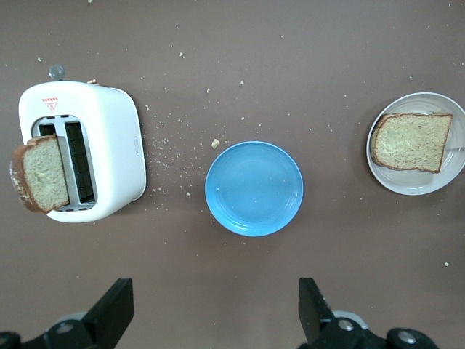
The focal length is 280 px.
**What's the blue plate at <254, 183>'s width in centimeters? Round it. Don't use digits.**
twenty centimetres

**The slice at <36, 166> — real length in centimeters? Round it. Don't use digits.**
eleven centimetres

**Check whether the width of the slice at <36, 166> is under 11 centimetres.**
yep

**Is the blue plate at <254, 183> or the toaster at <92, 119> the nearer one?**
the toaster

